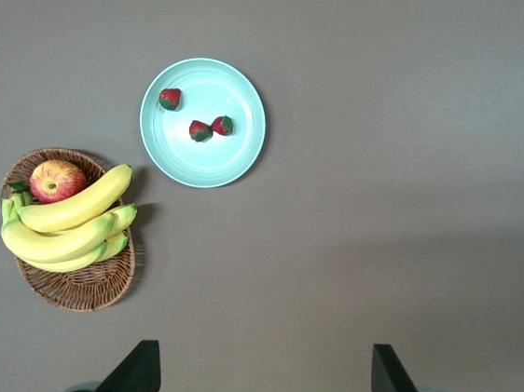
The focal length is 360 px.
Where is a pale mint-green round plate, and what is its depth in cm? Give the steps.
Position in the image: (214, 88)
Edges: (156, 77), (248, 168)
Span in pixels = √((248 − 156)² + (168 − 77)²) = 129 px
Physical span ≈ 19.9 cm
Depth = focal length × physical span ÷ span in pixels = 360 × 19.9 ÷ 129 = 55.5 cm
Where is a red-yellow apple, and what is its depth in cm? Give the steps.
Position in the image: (55, 181)
Edges: (49, 160), (64, 198)
Span in pixels = √((64 − 49)² + (198 − 160)²) = 41 px
Physical span ≈ 6.1 cm
Depth = focal length × physical span ÷ span in pixels = 360 × 6.1 ÷ 41 = 53.6 cm
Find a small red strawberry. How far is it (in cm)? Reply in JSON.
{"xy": [223, 125], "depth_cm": 56.1}
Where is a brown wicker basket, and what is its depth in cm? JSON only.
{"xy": [88, 289], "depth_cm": 63.7}
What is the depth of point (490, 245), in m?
0.626
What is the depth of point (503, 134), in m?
0.590
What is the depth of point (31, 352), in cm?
67.8
